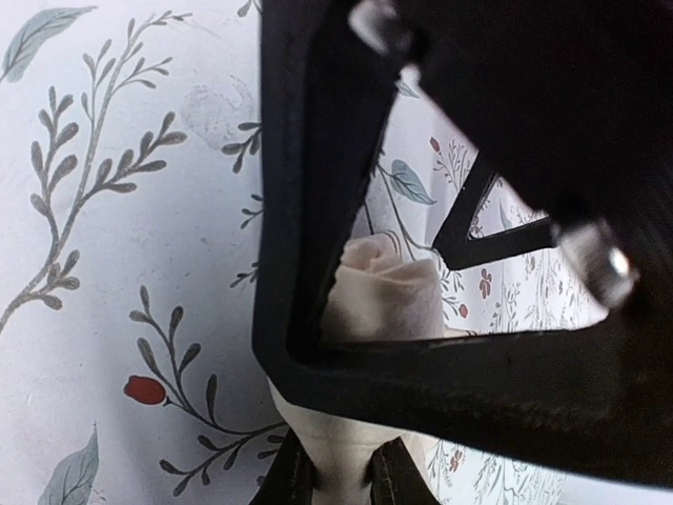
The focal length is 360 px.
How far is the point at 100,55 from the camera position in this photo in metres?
0.065

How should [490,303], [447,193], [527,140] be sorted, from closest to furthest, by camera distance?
[527,140], [447,193], [490,303]

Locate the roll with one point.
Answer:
[384,301]

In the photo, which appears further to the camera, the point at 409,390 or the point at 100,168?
the point at 100,168

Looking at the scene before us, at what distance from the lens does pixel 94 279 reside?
6.7 cm

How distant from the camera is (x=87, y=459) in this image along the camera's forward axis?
0.200 ft

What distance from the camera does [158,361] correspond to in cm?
7.6

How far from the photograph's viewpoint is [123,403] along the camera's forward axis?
0.069 metres

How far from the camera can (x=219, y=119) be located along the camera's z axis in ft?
0.288

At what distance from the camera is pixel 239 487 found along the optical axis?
0.088 metres

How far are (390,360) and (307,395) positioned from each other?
0.020 metres

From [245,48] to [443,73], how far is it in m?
0.086

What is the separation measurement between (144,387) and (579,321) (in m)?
0.517

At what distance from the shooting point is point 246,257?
9.4cm

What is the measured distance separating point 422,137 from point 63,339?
14.9cm

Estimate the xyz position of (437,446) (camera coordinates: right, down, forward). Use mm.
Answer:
(51, 100, 159)

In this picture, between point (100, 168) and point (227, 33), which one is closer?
point (100, 168)

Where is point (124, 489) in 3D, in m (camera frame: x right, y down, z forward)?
(-0.054, 0.061, 0.066)
